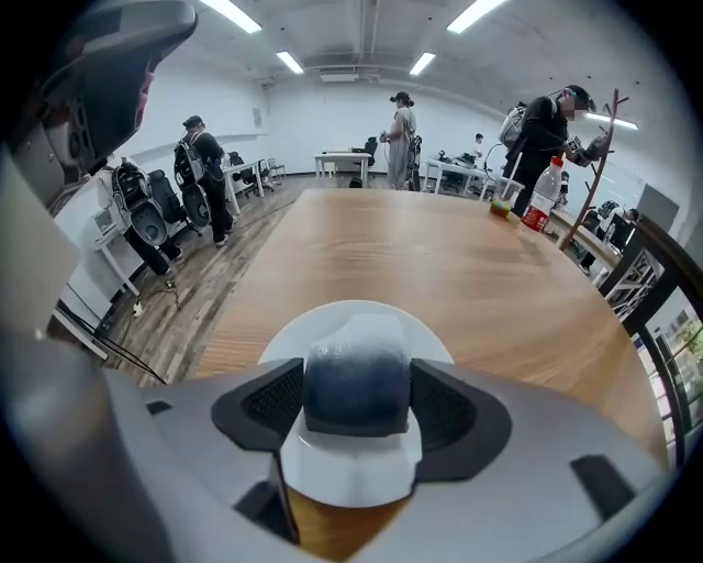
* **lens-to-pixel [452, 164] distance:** 2661 mm.
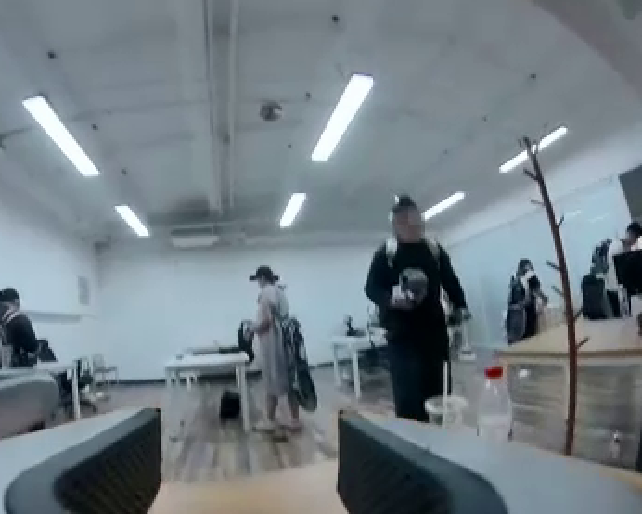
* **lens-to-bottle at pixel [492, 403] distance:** 480 mm.
